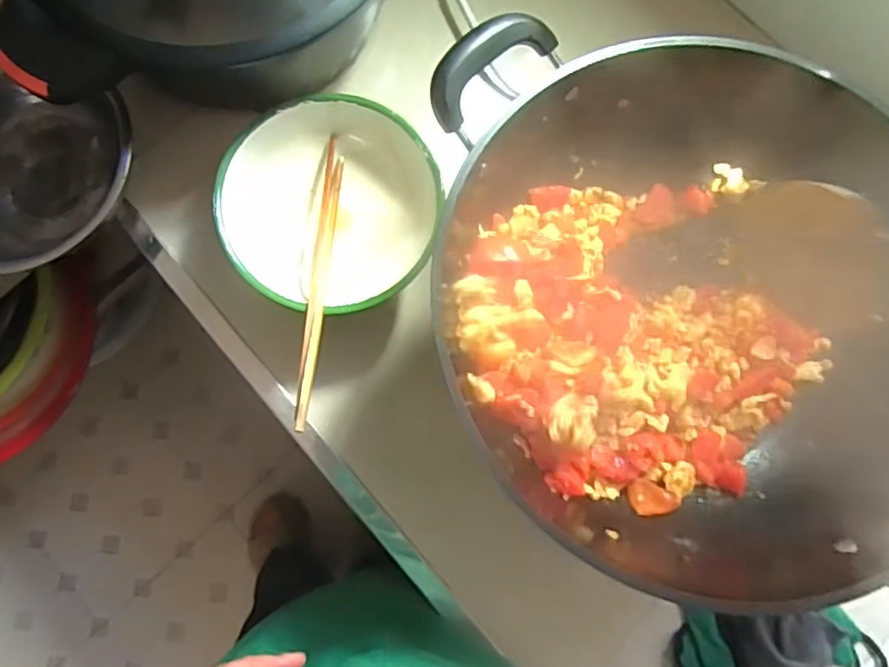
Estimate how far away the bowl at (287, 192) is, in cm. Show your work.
Endpoints: (211, 204), (443, 204)
Physical size ~ 20.5 cm
Size in pixels = 443 - 211 = 232 px
Focal length ~ 630 px
Depth = focal length * physical size / size in pixels = 630 * 20.5 / 232 = 55.7 cm
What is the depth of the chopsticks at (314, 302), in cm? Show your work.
Endpoints: (337, 140), (297, 432)
Physical size ~ 23.9 cm
Size in pixels = sqrt((337 - 297)**2 + (432 - 140)**2) = 295 px
Depth = focal length * physical size / size in pixels = 630 * 23.9 / 295 = 51.0 cm
